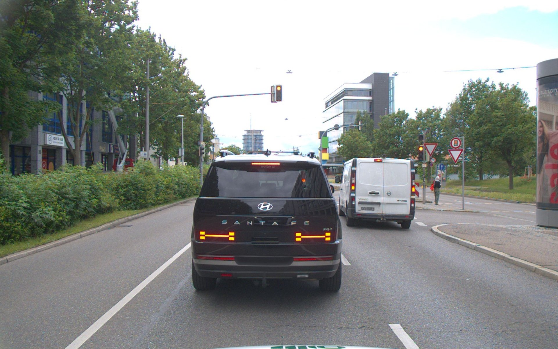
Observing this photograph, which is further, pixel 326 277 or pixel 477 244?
pixel 477 244

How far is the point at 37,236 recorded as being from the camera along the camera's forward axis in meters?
11.1

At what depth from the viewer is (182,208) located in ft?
66.8

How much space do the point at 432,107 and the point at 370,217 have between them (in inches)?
2057

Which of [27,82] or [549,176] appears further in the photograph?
[27,82]

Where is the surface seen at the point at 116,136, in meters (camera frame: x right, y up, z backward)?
(-16.81, 3.40, -47.17)

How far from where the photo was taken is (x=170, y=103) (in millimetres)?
42829

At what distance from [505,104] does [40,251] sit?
146 ft

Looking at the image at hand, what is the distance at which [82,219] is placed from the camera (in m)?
14.4

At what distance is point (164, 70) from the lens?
50.1 meters

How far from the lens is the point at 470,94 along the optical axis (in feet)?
212

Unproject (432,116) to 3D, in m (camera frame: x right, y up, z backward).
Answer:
(19.10, 6.74, -60.32)

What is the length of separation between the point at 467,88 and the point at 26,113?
5932cm

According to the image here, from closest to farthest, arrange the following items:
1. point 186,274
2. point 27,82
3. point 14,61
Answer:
1. point 186,274
2. point 14,61
3. point 27,82

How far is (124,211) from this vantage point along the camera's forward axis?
55.3 feet

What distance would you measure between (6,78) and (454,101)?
5511 cm

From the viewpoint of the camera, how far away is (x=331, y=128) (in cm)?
4827

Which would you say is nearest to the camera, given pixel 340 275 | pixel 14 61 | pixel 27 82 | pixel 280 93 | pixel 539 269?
pixel 340 275

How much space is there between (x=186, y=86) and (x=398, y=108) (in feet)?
106

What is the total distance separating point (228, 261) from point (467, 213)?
66.2 ft

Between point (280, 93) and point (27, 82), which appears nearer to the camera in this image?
point (27, 82)

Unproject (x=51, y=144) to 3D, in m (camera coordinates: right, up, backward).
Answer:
(-16.08, 1.81, -32.42)

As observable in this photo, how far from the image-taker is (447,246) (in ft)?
33.3
